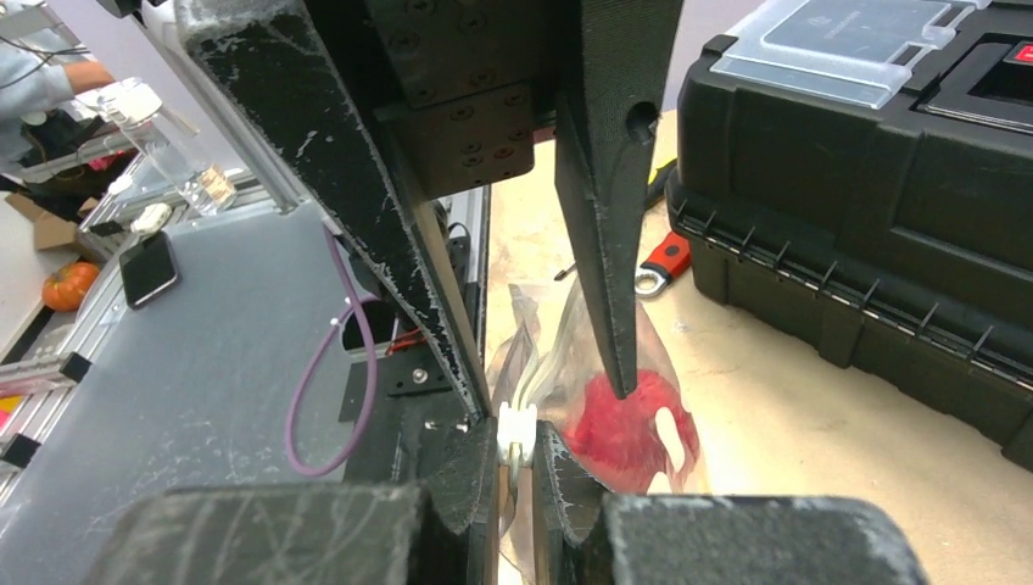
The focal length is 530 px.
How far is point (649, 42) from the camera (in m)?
0.10
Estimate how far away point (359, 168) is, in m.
0.11
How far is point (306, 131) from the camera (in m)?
0.10
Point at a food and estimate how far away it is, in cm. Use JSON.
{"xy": [66, 287], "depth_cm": 233.0}
